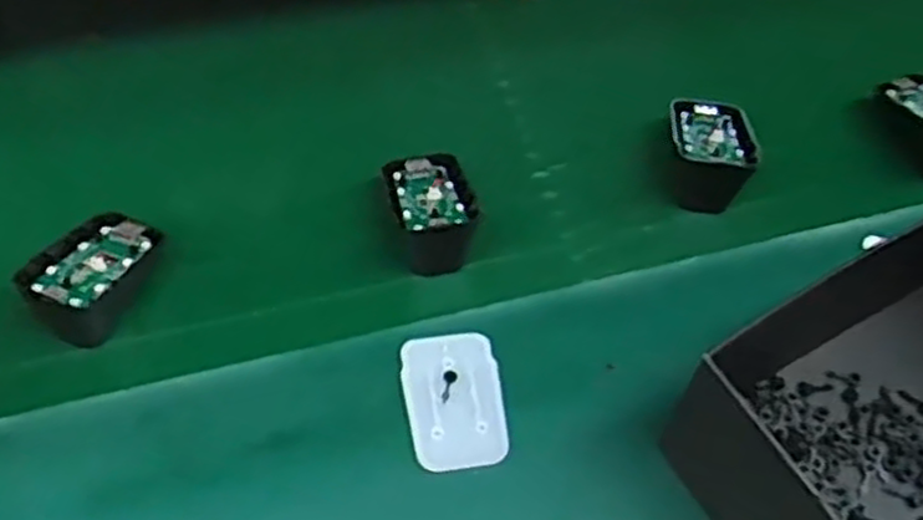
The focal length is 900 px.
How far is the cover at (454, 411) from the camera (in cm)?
42.9
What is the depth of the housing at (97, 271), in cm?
45.3
